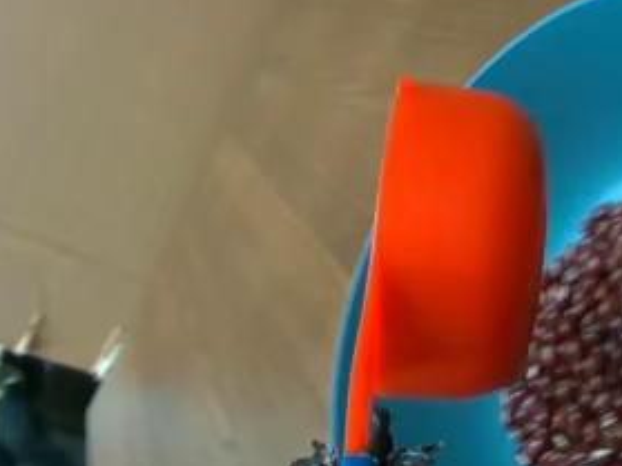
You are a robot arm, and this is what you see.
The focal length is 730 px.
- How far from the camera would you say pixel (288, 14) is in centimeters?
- The image puts pixel (288, 14) at a depth of 87.7 cm.
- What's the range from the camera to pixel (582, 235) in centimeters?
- The camera's distance to pixel (582, 235) comes out to 23.9 cm.
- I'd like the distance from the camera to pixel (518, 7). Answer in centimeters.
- The camera sees pixel (518, 7) at a depth of 42.1 cm.
